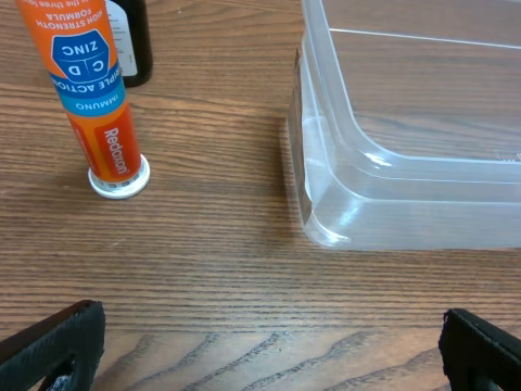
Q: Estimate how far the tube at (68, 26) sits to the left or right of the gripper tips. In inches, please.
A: left 2.7
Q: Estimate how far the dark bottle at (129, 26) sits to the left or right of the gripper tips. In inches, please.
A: left 3.4
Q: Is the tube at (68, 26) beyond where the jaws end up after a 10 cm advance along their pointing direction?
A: No
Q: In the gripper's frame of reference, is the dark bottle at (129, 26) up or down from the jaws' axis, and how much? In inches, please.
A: up 2.8
